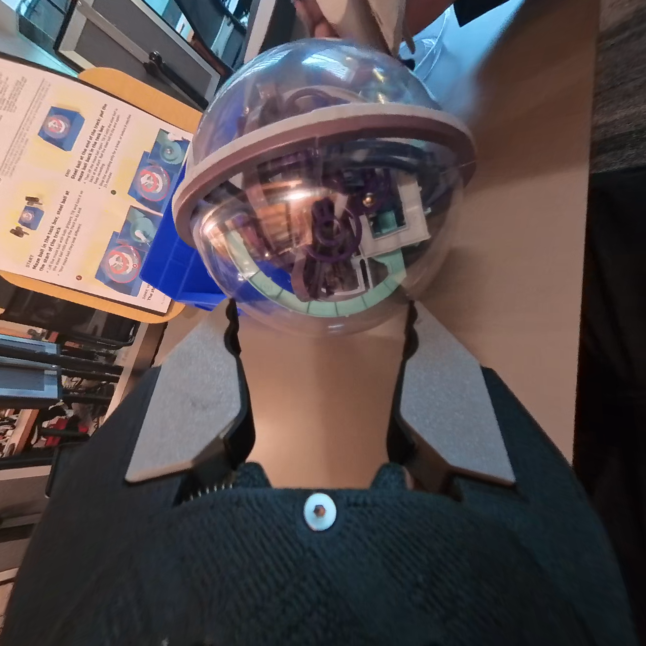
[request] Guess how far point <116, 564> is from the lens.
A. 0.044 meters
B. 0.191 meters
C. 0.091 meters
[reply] A
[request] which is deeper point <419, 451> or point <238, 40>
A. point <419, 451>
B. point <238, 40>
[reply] B
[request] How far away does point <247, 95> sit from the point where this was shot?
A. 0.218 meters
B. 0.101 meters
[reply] B
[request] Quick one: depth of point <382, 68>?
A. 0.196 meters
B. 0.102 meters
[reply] B
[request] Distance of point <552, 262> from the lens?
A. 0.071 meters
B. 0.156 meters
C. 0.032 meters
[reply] B
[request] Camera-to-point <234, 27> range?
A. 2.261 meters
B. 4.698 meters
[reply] A
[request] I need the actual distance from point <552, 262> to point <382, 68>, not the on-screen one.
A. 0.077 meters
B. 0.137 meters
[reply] B
